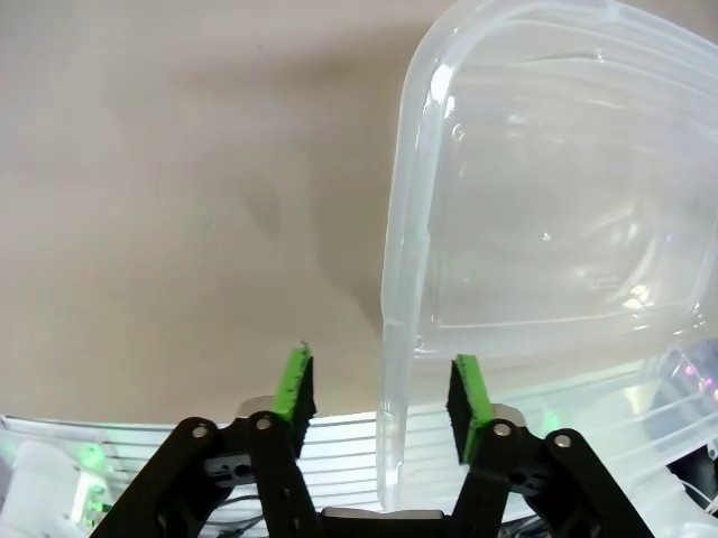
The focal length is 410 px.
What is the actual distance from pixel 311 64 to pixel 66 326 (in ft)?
0.65

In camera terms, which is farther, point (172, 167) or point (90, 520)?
point (90, 520)

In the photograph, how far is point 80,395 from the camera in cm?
21.8

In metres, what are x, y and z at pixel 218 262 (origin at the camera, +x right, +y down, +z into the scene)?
(-0.069, -0.006, 0.192)

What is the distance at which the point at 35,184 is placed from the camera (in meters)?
0.16

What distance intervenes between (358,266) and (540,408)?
0.17m

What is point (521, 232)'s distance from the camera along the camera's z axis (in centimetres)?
20.8

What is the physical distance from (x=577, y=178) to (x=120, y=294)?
257 mm

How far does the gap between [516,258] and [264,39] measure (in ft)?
0.55

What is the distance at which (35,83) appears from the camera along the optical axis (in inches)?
5.37

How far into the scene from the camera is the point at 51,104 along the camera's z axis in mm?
143

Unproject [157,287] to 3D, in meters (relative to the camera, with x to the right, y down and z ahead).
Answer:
(-0.104, 0.007, 0.193)

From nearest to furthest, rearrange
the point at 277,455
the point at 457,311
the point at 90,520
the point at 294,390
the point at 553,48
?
1. the point at 277,455
2. the point at 294,390
3. the point at 553,48
4. the point at 457,311
5. the point at 90,520

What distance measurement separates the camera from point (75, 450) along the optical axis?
420mm

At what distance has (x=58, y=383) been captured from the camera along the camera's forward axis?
212 mm

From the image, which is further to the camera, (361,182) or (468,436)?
(361,182)

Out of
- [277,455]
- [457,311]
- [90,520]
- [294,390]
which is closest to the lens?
[277,455]

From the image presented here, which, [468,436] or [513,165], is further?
[513,165]

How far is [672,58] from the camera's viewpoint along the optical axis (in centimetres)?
16.9

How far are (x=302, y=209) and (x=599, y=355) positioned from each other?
0.23 m

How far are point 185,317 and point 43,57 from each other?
6.22 inches

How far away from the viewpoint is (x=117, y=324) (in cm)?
19.9

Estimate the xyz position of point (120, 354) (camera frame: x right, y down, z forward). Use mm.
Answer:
(-140, 47, 208)
